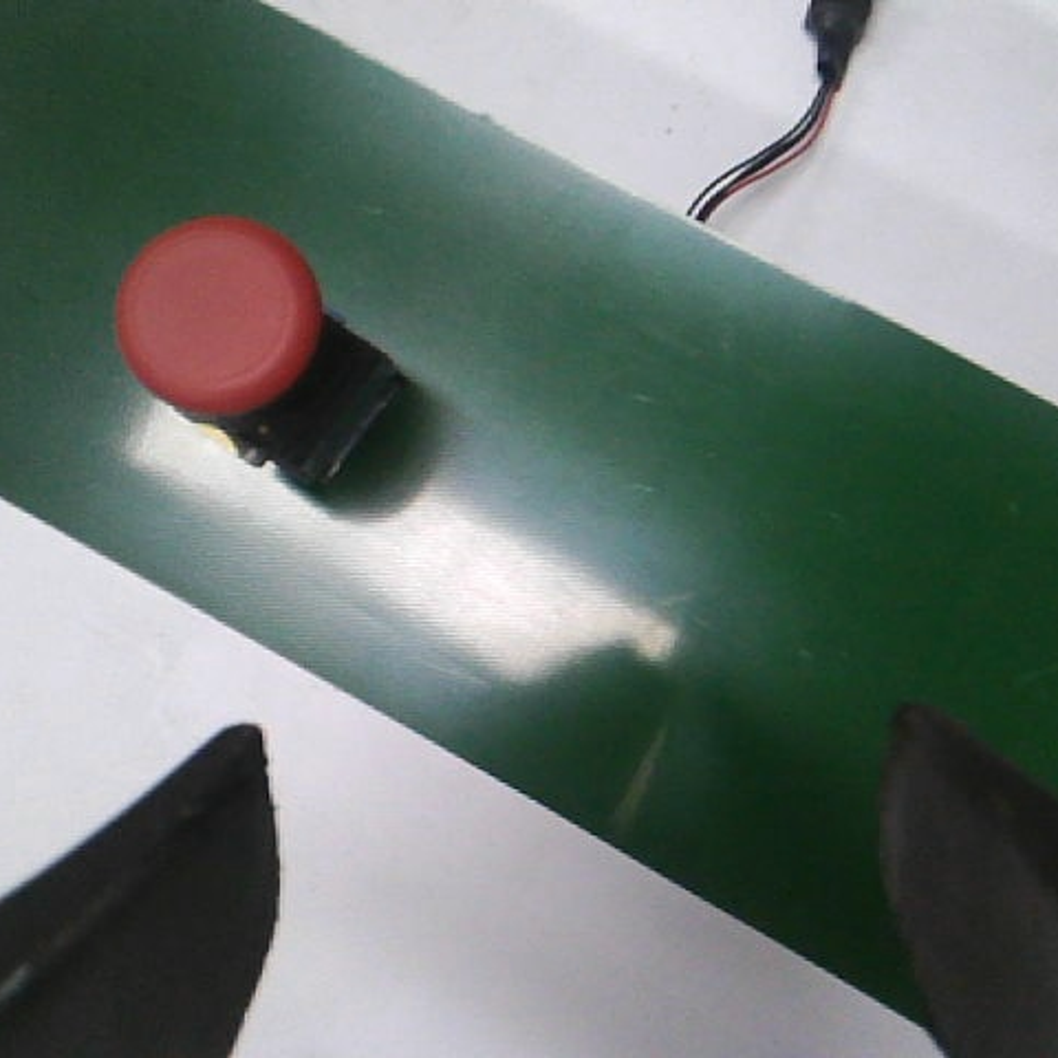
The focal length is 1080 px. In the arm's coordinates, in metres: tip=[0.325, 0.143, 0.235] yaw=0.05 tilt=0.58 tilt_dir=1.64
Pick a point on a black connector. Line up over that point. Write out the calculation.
Black connector: pixel (832, 54)
Spot straight below the gripper: (608, 771)
Error right in the picture ≈ 0.077 m
Error up in the picture ≈ 0.218 m
Picture right, in the arm's axes = (cos(yaw), sin(yaw)) = (cos(0.05), sin(0.05)) = (0.999, 0.050)
Picture up, in the arm's axes = (-sin(yaw), cos(yaw)) = (-0.050, 0.999)
Move = error right · picture right + error up · picture up = 0.077 · (0.999, 0.050) + 0.218 · (-0.050, 0.999) = (0.066, 0.222) m
Goal = tip + move = (0.325, 0.143) + (0.066, 0.222) = (0.391, 0.365) m
Distance to move = √(0.066² + 0.222²) = 0.232 m
Already lined up (within 0.02 m)? 0.232 ≥ 0.02, so no
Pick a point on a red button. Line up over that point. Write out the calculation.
Red button: pixel (219, 309)
Spot straight below the gripper: (608, 771)
Error right in the picture ≈ -0.064 m
Error up in the picture ≈ 0.080 m
Picture right, in the arm's axes = (cos(yaw), sin(yaw)) = (cos(0.05), sin(0.05)) = (0.999, 0.050)
Picture up, in the arm's axes = (-sin(yaw), cos(yaw)) = (-0.050, 0.999)
Move = error right · picture right + error up · picture up = -0.064 · (0.999, 0.050) + 0.080 · (-0.050, 0.999) = (-0.068, 0.077) m
Goal = tip + move = (0.325, 0.143) + (-0.068, 0.077) = (0.257, 0.220) m
Distance to move = √((-0.068)² + 0.077²) = 0.103 m
Already lined up (within 0.02 m)? 0.103 ≥ 0.02, so no
